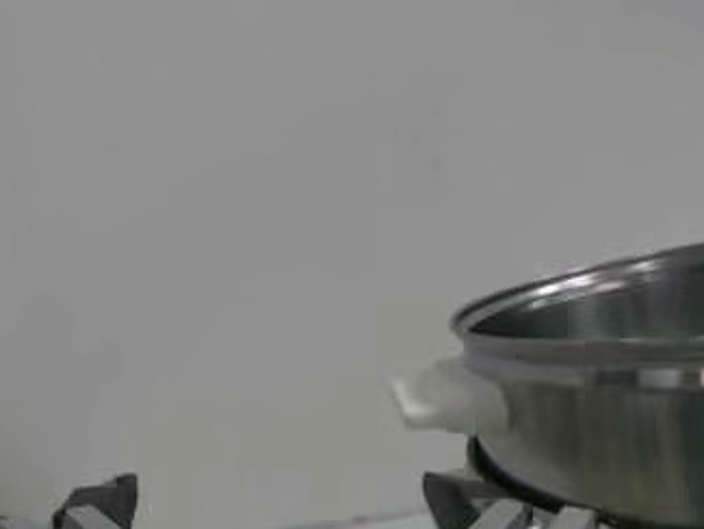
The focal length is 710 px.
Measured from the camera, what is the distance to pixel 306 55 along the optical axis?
2.180ft

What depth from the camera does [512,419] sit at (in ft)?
1.041

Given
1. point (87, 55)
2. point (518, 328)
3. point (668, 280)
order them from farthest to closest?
point (87, 55), point (668, 280), point (518, 328)

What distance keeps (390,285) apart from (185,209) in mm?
206

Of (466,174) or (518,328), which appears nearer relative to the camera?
(518,328)

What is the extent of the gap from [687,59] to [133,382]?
58.3 cm

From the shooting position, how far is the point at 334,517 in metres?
0.685

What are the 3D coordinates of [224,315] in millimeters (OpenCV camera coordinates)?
(-123, 48, 669)

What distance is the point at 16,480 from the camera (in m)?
0.658

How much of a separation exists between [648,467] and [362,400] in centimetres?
43.1

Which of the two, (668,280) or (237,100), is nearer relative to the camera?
(668,280)

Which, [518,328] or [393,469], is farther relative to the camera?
[393,469]

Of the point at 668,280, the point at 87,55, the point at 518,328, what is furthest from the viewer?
the point at 87,55

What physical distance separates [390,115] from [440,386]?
0.381 metres

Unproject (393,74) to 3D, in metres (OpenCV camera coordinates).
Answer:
(0.034, -0.170, 0.671)

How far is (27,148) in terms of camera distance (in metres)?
0.649

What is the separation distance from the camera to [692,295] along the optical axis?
49.1 cm

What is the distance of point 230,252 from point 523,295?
0.989 ft

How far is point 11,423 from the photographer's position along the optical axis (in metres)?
0.656

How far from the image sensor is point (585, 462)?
286 mm

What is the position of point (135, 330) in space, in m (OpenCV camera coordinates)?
(-0.209, 0.063, 0.663)

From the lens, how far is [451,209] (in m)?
0.681

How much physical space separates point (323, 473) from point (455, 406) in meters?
0.388
